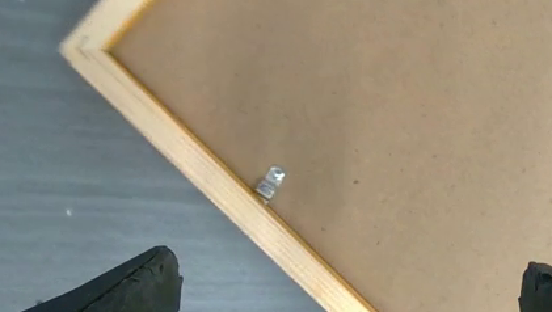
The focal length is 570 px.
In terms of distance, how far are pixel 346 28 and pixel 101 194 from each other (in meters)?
0.146

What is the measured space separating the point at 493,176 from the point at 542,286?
0.171 metres

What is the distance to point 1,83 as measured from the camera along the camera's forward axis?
0.285 metres

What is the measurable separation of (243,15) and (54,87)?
96 mm

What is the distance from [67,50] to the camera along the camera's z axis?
0.929ft

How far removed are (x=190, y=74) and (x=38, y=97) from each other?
0.073 metres

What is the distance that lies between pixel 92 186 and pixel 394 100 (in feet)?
0.509

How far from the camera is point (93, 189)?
296mm

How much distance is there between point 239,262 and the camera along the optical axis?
0.313 metres

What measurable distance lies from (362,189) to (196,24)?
0.111 meters

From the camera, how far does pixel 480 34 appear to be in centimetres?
27.7

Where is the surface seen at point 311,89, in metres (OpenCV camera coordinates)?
(0.018, -0.031, 0.271)

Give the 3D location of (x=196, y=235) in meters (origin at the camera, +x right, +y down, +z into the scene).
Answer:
(-0.041, 0.042, 0.307)

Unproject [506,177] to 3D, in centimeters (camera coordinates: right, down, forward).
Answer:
(11.9, 1.1, 27.9)

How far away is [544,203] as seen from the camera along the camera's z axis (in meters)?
0.278

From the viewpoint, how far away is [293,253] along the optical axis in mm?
269

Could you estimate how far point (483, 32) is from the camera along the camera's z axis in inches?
10.90

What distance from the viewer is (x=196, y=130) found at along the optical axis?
0.277 metres
